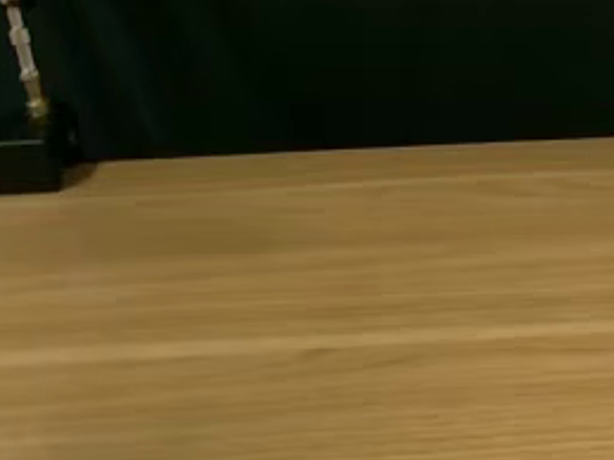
In this photo, does point column 314, row 373 lie less than 1000 millimeters from the point the shot was taken from? Yes.
Length of the straight line joining point column 314, row 373 and point column 93, row 103? Roughly is fine. Tell me briefly. approx 423 millimeters
Length of the straight line joining point column 105, row 207 and point column 10, row 302? Roughly is fine. Tell me briefly. 109 millimeters or so.
Which one is deeper in the image, point column 93, row 103 or point column 439, row 316? Tell me briefly. I'd go with point column 93, row 103.
Looking at this photo, what's the depth of point column 105, row 207? Roughly is fine. Tell me briefly. Roughly 575 millimeters.
